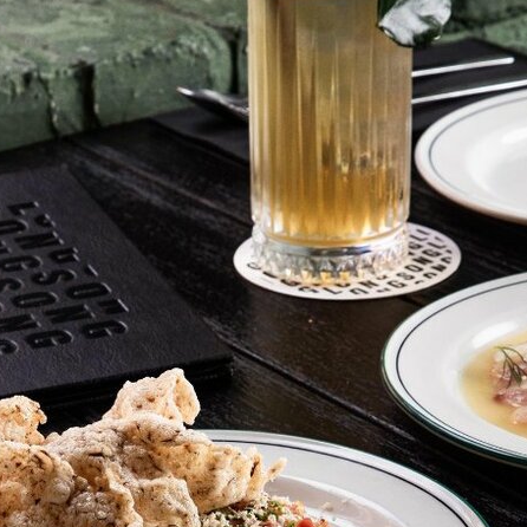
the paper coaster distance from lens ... 101 centimetres.
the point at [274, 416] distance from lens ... 91 centimetres.
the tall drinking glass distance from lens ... 99 centimetres.
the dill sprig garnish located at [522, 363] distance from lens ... 90 centimetres.
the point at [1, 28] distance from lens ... 135 centimetres.
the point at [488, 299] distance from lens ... 95 centimetres.
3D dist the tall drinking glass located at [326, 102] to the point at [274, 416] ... 15 centimetres.
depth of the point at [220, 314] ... 100 centimetres.
